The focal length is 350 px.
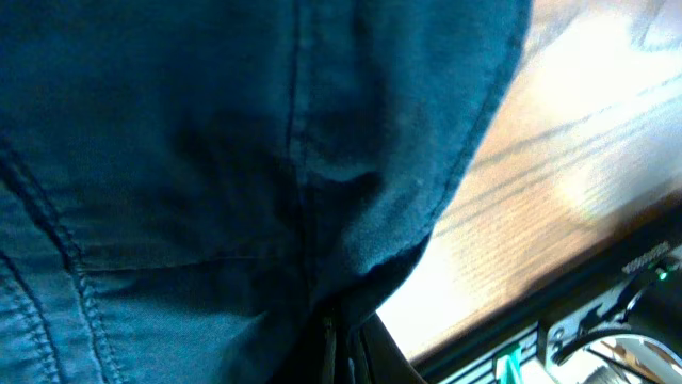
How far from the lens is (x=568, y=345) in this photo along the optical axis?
11.32 inches

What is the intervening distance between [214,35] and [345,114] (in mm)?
54

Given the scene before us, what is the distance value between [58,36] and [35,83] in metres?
0.016

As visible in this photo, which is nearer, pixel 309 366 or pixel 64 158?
pixel 309 366

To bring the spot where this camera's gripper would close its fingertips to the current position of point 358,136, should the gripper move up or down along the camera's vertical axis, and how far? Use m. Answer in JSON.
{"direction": "up", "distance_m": 0.057}

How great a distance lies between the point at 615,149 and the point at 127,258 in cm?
28.2

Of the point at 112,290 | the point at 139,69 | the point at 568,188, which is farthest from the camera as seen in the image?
the point at 568,188

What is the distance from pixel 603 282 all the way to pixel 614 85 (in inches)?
6.06

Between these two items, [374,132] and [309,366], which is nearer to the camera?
[309,366]

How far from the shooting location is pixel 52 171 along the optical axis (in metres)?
0.110

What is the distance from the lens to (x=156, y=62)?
108 mm

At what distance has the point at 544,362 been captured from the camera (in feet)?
0.971

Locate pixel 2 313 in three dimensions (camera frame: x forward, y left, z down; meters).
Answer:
(0.119, 0.118, 0.042)

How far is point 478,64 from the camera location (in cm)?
15.0

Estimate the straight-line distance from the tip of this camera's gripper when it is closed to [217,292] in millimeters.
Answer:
72

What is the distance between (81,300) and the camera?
0.126m

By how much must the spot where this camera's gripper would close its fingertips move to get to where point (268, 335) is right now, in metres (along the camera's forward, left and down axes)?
(0.068, 0.035, 0.034)

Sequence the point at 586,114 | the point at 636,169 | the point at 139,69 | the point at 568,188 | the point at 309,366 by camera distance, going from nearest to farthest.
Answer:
the point at 309,366
the point at 139,69
the point at 586,114
the point at 568,188
the point at 636,169

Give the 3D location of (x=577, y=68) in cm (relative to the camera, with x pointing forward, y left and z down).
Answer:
(17.9, -12.2, -6.5)

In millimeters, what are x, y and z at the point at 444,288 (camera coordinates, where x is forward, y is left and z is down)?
(230, -67, 63)

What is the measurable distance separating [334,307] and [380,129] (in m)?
0.079

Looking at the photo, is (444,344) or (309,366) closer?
(309,366)

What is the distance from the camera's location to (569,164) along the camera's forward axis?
21.5 centimetres

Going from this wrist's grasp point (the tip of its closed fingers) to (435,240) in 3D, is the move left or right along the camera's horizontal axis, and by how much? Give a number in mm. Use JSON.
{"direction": "right", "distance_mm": 55}

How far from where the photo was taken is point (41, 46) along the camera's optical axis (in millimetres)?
97

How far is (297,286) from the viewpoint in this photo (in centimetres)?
15.8

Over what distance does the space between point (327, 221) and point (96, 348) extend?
10.6 centimetres
